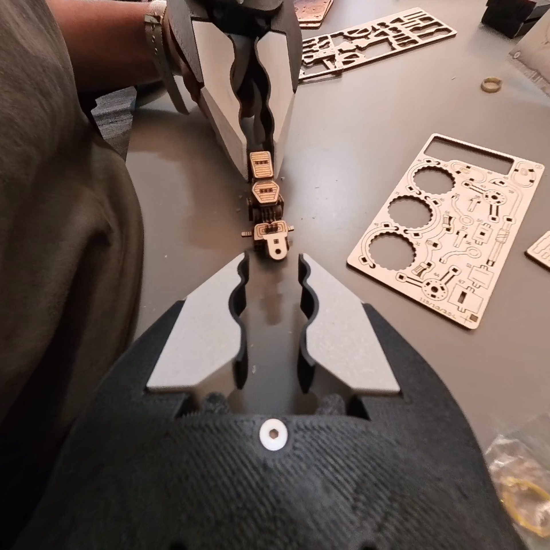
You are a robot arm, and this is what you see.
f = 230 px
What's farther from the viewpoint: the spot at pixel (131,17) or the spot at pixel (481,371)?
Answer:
For the spot at pixel (131,17) versus the spot at pixel (481,371), the deeper object is the spot at pixel (131,17).
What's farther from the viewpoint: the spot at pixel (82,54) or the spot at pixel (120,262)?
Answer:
For the spot at pixel (82,54) versus the spot at pixel (120,262), the deeper object is the spot at pixel (82,54).
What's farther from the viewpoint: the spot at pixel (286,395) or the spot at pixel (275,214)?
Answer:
For the spot at pixel (286,395) versus the spot at pixel (275,214), the deeper object is the spot at pixel (275,214).
